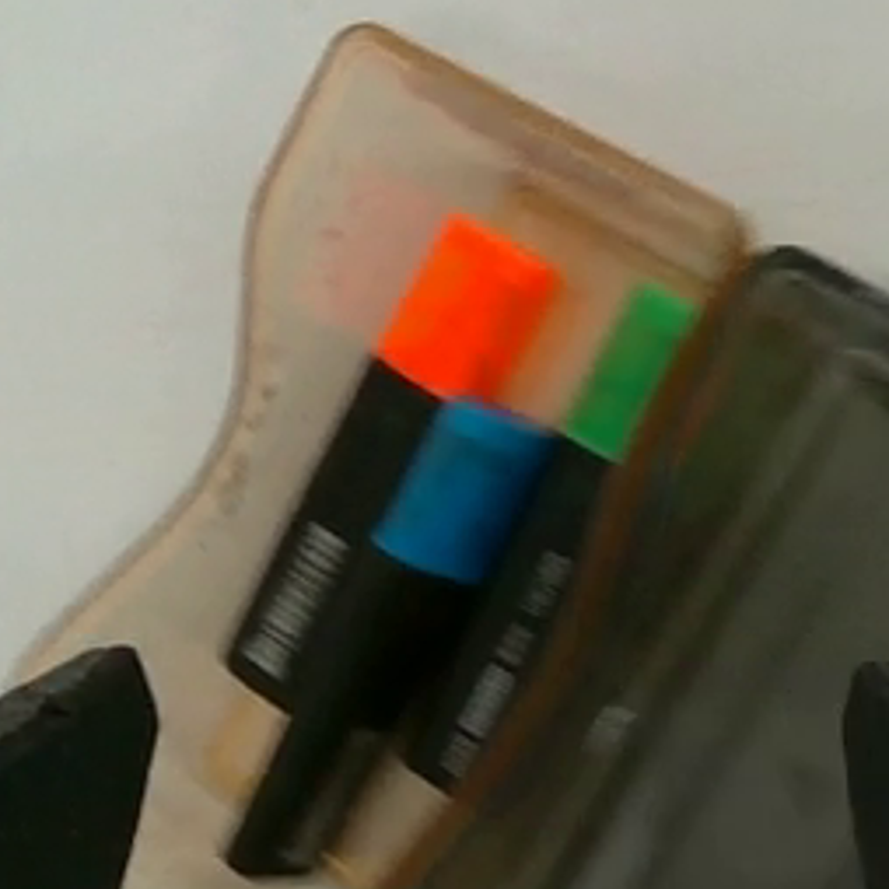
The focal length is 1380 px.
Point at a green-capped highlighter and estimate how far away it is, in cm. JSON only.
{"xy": [509, 635], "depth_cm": 25.8}
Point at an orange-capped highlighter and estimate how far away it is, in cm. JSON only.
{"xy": [470, 313], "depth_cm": 26.3}
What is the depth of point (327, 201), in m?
0.237
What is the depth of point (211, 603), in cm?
26.7
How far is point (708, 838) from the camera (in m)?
0.260
